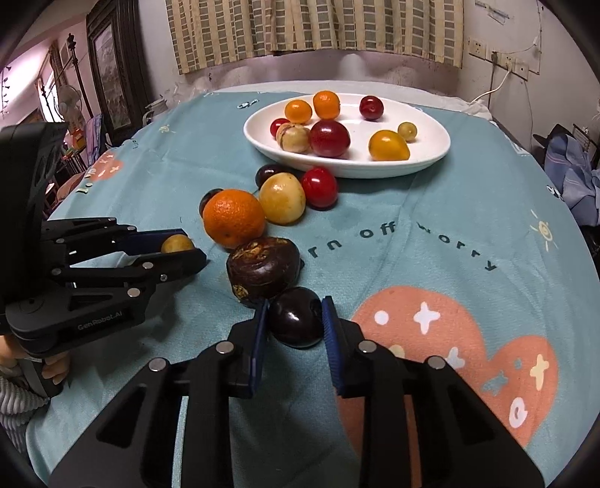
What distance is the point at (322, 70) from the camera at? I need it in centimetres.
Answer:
It's about 85.9 centimeters away.
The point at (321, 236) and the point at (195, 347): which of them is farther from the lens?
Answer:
The point at (321, 236) is the farther one.
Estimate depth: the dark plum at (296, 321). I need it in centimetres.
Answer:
10.7 centimeters or so.
